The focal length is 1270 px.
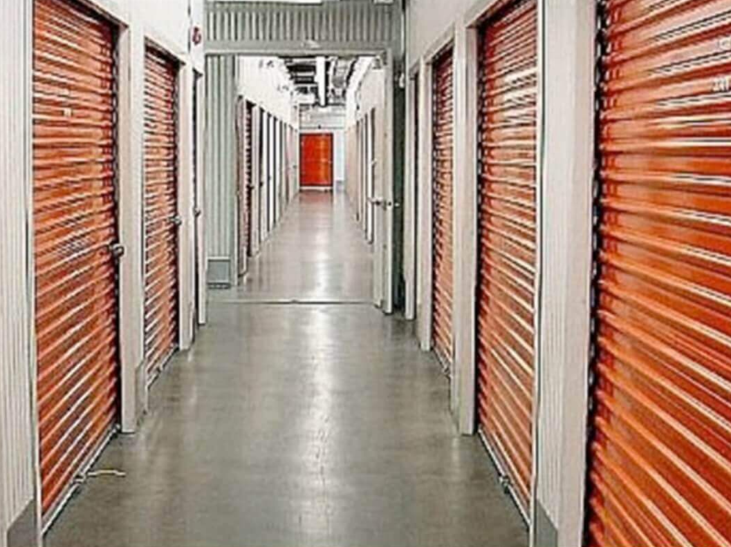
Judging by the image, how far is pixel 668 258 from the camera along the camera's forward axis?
9.74 feet

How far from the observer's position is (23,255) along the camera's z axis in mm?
4097

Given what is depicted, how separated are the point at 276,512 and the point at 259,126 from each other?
12.9 meters

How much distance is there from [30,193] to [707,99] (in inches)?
92.1

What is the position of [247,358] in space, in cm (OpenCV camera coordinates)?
(-77, 56, 836)

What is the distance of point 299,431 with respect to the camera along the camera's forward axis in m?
6.27

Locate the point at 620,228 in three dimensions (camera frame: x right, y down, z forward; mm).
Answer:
(678, -121, 3393)

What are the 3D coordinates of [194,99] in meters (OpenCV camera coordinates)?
(-1.31, -1.33, 9.74)

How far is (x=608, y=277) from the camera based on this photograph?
352 cm

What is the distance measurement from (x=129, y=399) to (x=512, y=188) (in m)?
2.20

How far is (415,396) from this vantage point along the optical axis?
717 centimetres

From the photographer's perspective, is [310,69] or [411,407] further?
[310,69]

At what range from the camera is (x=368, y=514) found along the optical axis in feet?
16.0

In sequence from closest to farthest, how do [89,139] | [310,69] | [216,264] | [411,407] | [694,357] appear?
[694,357] → [89,139] → [411,407] → [216,264] → [310,69]

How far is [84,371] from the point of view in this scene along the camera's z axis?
18.1 ft

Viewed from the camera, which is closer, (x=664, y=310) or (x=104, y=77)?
(x=664, y=310)

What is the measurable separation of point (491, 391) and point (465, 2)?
1935 millimetres

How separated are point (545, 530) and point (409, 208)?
242 inches

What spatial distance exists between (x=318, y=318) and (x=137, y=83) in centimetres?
409

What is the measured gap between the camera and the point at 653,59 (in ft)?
10.1

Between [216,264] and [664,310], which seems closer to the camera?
[664,310]

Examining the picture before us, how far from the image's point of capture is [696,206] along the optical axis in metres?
2.77

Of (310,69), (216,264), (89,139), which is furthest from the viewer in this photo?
(310,69)
